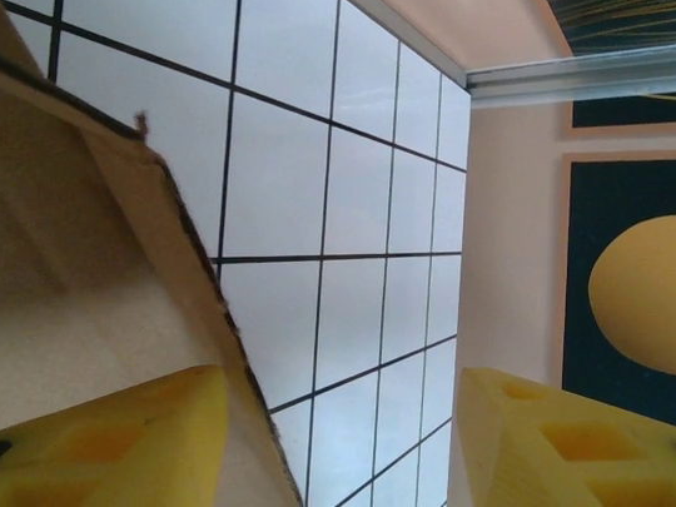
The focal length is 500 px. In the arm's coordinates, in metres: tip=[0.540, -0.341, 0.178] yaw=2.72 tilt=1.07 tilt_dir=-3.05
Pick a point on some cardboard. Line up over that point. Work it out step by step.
Cardboard: pixel (79, 293)
Going straight down, the gripper lands at: (17, 311)
Offset right in the picture ~ 0.018 m
Offset up in the picture ~ 0.003 m
Picture right, in the arm's axes = (cos(yaw), sin(yaw)) = (cos(2.72), sin(2.72)) = (-0.912, 0.409)
Picture up, in the arm's axes = (-sin(yaw), cos(yaw)) = (-0.409, -0.912)
Move = offset right * picture right + offset up * picture up = 0.018 * (-0.912, 0.409) + 0.003 * (-0.409, -0.912) = (-0.018, 0.005) m
Target = tip + move = (0.540, -0.341) + (-0.018, 0.005) = (0.522, -0.336) m
Length of the move = sqrt((-0.018)**2 + 0.005**2) = 0.019 m
Lined up before moving (within 0.02 m)? 0.019 < 0.02, so yes
